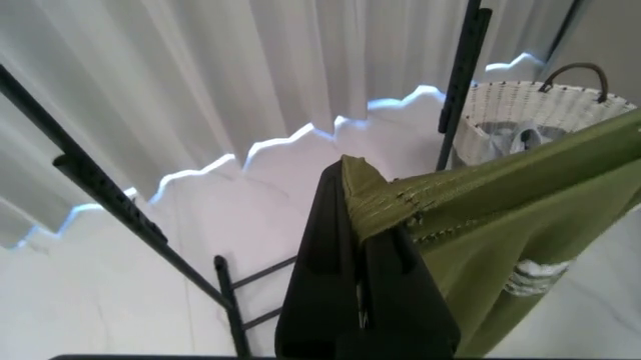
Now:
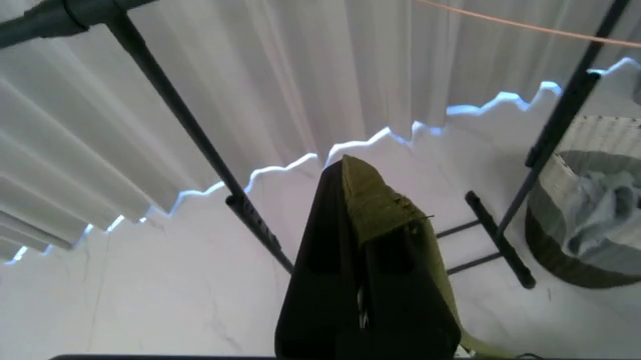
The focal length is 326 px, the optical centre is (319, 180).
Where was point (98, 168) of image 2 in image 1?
out of view
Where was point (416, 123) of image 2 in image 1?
[339, 117]
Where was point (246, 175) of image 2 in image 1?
[155, 182]
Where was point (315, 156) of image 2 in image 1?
[233, 157]
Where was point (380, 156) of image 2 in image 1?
[305, 152]
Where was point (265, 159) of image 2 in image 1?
[177, 162]
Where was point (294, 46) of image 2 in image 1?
[191, 24]
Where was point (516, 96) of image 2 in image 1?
[434, 89]
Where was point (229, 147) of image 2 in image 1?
[129, 148]
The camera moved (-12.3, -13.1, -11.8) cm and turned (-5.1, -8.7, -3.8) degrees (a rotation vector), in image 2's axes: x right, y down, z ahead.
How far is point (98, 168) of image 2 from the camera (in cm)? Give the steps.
Match in image 1: out of view, so can't triangulate
Depth ≈ 128.7 cm
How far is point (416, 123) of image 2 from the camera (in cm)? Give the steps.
Match in image 1: (339, 117)
Lens distortion: small
Corrected for the turn = (339, 117) rotated by (5.1, 8.7, 3.8) degrees = (396, 88)
Parallax in y = 88 − 123 = -35 px
Pixels from centre = 88 − 180 = -92 px
Depth = (focal length × move down − pixels from centre × move ahead) / parallax = (326 × (-13.1) − (-92) × (-11.8)) / (-35) = (-4270.6 − 1085.6) / (-35) = -5356.2 / (-35) = 153.0 cm
